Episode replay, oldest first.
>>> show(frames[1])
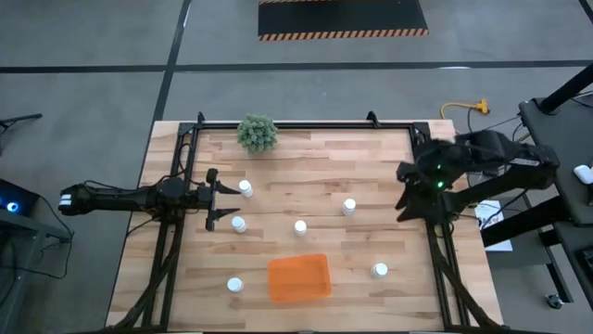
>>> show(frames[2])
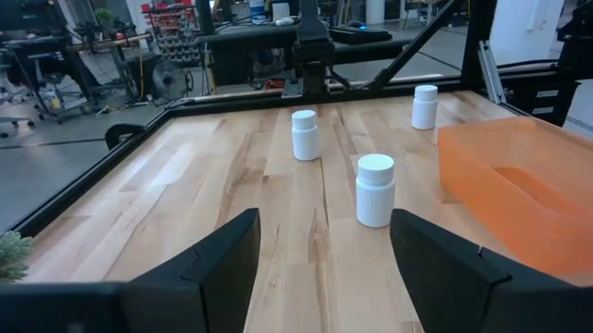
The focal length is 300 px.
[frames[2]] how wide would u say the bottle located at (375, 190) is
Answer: 0.038 m.
